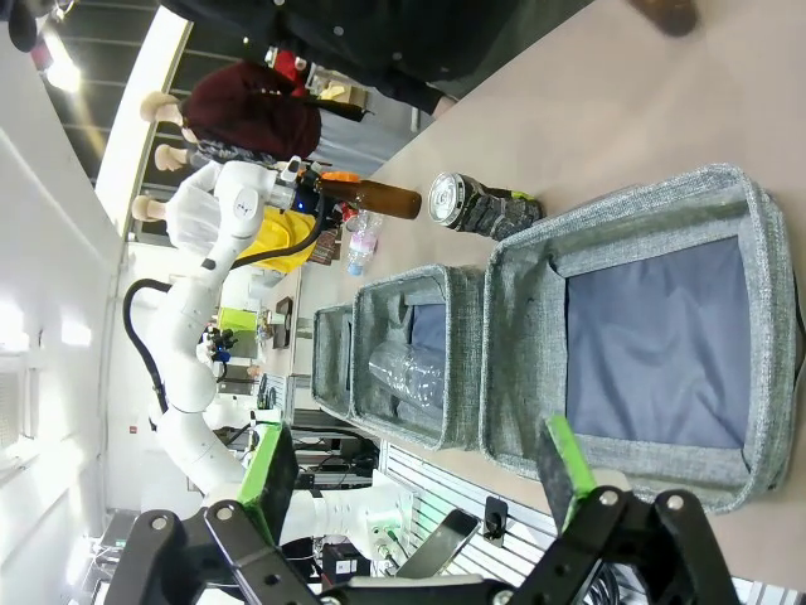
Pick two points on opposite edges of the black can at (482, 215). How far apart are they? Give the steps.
Actual span ≈ 5.2 cm
Edges: (477, 234), (491, 188)
Span in pixels = sqrt((491 - 477)^2 + (234 - 188)^2) = 48 px
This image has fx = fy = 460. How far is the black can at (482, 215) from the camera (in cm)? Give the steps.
Depth = focal length * actual span / span in pixels = 460 * 5.2 / 48 = 49.8 cm
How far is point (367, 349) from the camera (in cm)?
75.2
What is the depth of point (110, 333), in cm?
485.9
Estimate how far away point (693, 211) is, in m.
0.283
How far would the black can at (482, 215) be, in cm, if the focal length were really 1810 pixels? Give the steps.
Depth = focal length * actual span / span in pixels = 1810 * 5.2 / 48 = 196.1 cm
